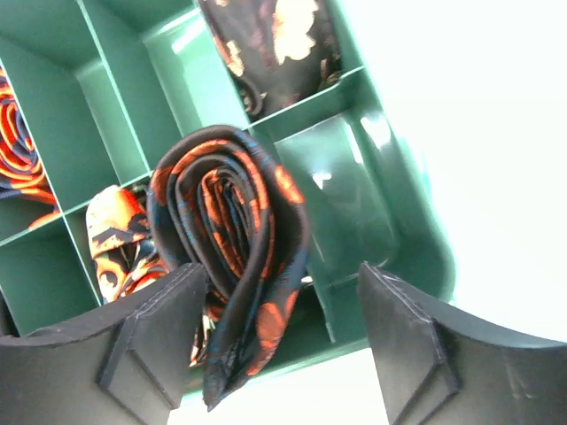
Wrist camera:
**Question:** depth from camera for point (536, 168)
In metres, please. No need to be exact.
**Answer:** Around 0.21 m.

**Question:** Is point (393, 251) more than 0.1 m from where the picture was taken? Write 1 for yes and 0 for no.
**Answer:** 1

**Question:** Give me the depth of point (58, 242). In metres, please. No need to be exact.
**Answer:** Its depth is about 0.25 m.

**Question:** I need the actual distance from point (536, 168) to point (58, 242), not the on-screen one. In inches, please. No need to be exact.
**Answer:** They're about 13 in apart.

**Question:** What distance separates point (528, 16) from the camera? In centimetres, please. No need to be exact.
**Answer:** Depth: 21 cm.

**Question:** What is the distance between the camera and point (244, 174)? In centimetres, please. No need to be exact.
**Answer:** That's 17 cm.

